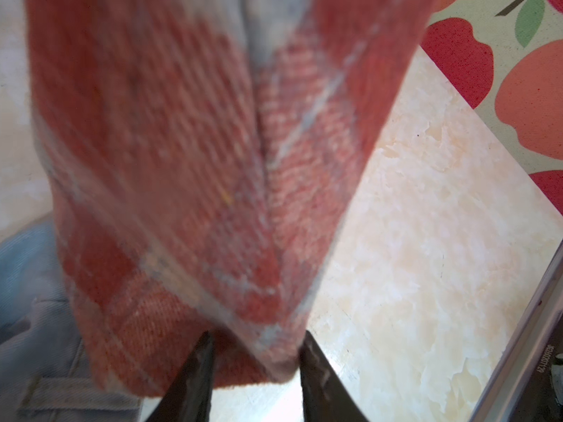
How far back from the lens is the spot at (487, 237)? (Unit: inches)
Roughly 13.6 inches from the viewpoint.

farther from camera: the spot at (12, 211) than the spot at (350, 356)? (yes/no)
no

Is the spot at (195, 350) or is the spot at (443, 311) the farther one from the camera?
The spot at (443, 311) is deeper.

